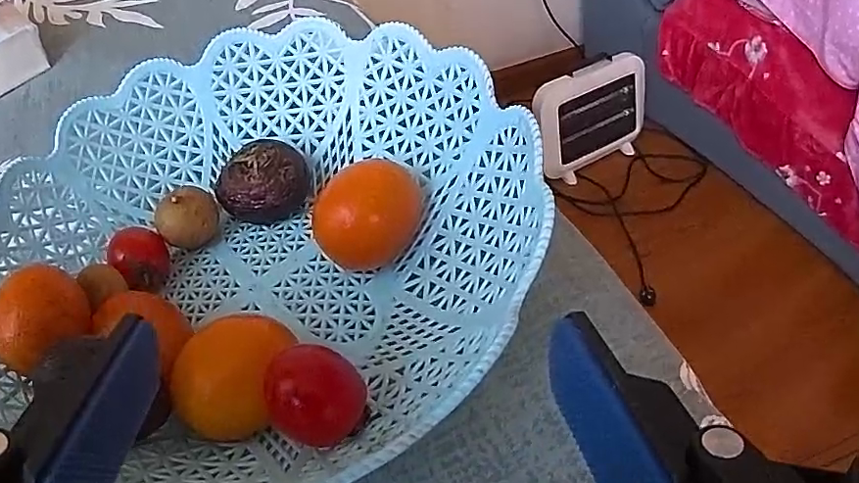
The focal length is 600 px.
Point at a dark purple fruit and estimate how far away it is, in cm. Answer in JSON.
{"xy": [265, 183], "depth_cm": 24.1}
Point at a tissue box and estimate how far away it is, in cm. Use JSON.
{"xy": [4, 55], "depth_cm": 40.1}
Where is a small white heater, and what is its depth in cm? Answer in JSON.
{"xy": [587, 113], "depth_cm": 125.9}
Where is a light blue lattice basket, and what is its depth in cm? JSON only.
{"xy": [423, 325], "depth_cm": 19.1}
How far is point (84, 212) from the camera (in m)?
0.248
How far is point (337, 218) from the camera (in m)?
0.209
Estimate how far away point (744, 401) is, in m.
0.805
